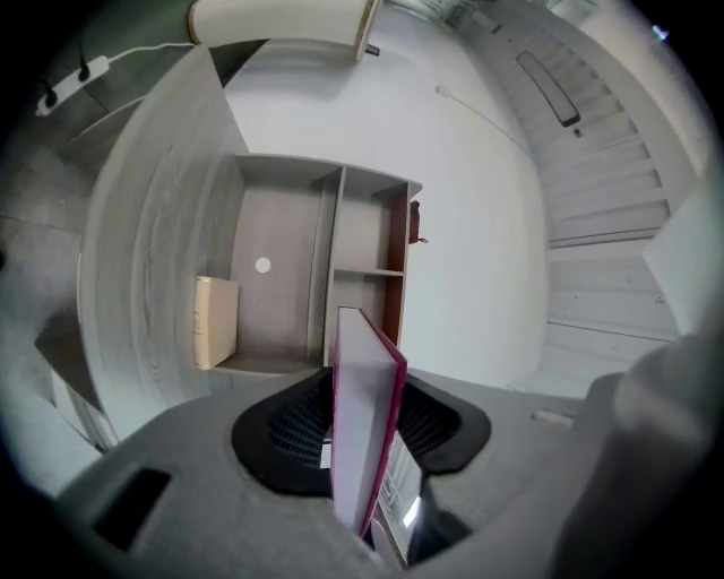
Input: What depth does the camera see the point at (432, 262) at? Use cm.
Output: approximately 23.4 centimetres
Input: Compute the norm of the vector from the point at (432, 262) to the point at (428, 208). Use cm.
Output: approximately 7.9 centimetres
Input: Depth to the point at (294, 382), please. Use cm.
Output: approximately 7.4 centimetres
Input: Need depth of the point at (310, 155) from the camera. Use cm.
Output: approximately 18.4 centimetres
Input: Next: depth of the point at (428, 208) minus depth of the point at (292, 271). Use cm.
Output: approximately 3.2 centimetres
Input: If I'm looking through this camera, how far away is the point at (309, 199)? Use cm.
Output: approximately 18.8 centimetres
